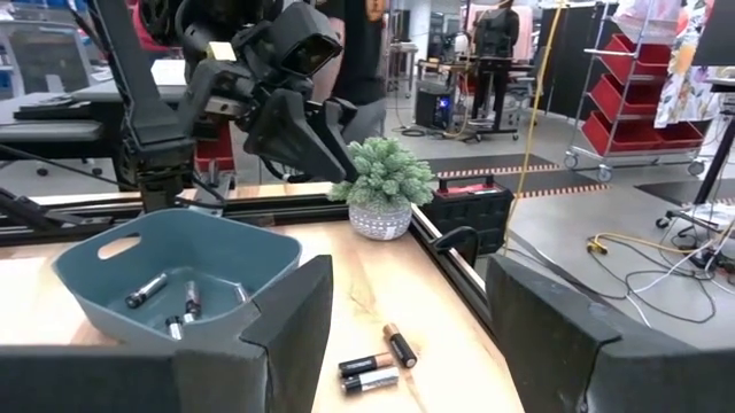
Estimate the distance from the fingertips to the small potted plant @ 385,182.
0.384 metres
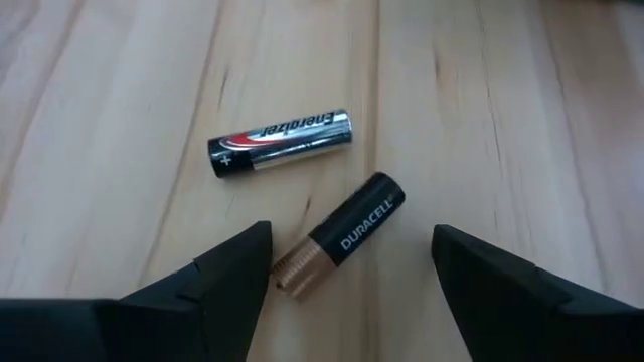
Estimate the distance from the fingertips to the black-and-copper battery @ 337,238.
0.009 metres
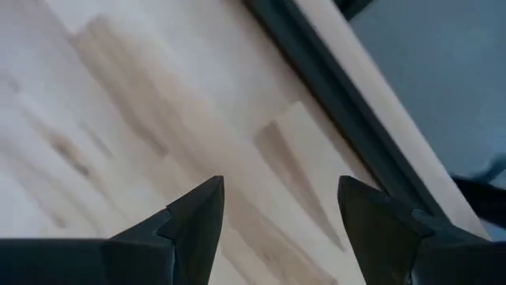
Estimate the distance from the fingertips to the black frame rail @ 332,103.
0.074 metres
